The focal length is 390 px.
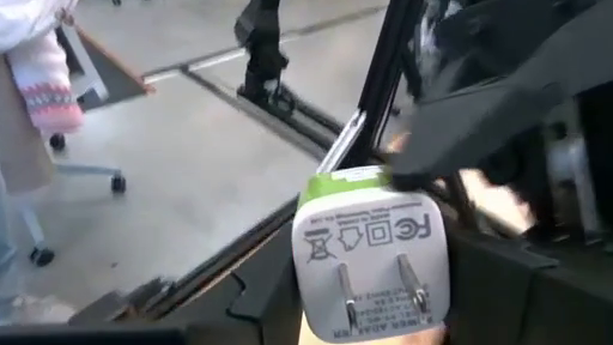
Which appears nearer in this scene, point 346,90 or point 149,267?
point 149,267

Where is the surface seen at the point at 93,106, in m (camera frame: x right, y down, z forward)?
(-1.071, -0.336, 2.044)

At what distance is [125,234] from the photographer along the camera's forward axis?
1492 mm

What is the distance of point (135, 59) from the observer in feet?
8.02

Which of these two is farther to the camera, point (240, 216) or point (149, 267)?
point (240, 216)

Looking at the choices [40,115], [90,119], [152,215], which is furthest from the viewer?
[90,119]

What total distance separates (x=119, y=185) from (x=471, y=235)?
1733 millimetres

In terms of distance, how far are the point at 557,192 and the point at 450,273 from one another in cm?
8.0

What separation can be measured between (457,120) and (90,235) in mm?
1613

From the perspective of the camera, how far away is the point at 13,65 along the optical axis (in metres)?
1.00

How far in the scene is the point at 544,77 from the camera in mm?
94

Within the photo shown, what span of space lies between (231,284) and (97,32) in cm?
301.0

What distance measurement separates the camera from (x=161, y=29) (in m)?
2.81

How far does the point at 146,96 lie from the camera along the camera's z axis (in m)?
2.19

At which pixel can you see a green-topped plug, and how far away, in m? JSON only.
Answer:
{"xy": [369, 255], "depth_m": 0.080}

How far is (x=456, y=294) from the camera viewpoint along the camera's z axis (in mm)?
81

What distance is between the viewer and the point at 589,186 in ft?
0.42

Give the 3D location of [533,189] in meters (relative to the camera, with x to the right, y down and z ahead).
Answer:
(0.088, 0.007, 0.145)
